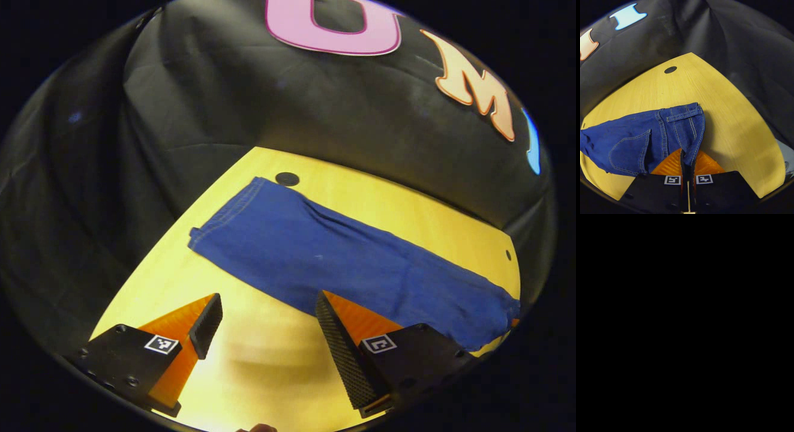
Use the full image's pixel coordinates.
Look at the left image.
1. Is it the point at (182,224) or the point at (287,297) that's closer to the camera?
the point at (287,297)
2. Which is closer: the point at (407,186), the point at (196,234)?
the point at (196,234)
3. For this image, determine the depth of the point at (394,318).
192 mm
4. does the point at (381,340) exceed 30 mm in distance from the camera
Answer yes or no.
yes
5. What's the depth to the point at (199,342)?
76 mm
